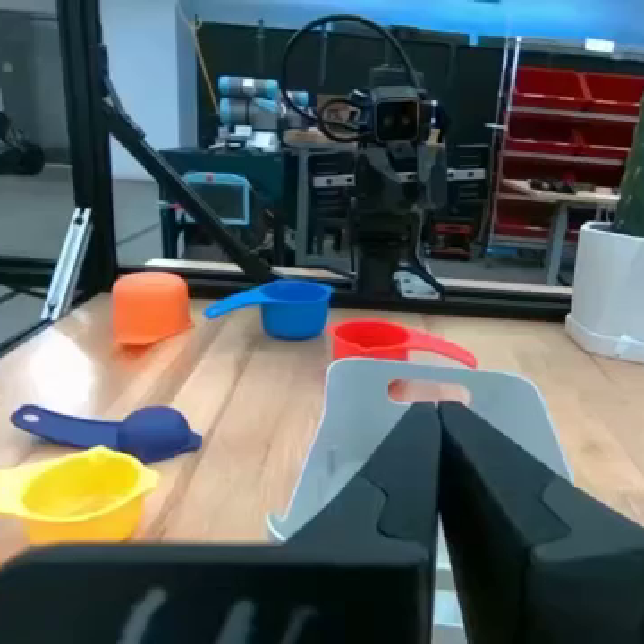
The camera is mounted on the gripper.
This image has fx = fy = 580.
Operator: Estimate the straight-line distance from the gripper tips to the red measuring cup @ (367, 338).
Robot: Roughly 17.5 in
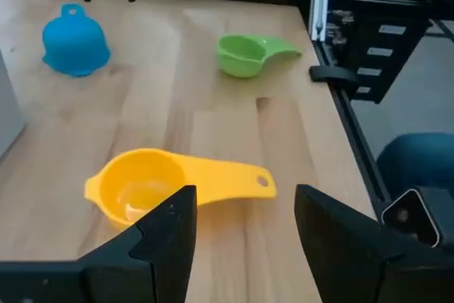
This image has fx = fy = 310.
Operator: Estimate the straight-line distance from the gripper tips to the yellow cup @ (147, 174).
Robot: Roughly 5.7 in
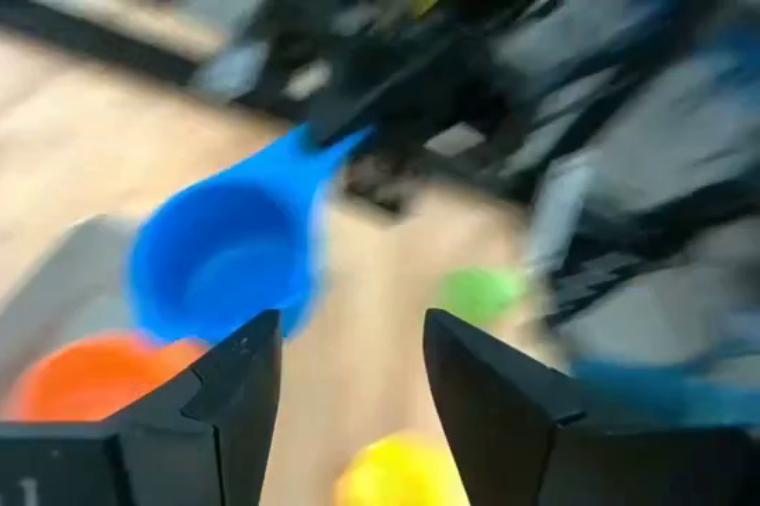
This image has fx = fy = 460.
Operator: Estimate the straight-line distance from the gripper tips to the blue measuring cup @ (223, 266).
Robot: Roughly 4.5 in
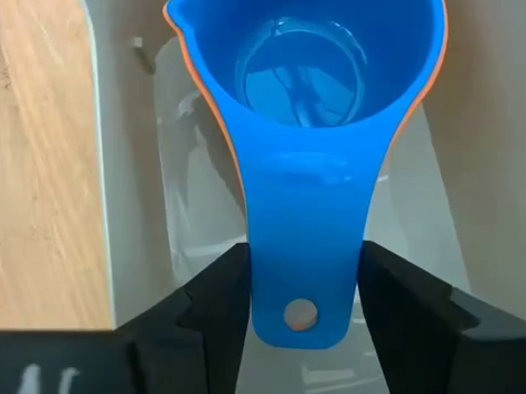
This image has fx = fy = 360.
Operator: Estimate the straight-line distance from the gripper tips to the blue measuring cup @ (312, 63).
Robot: Roughly 2.6 in
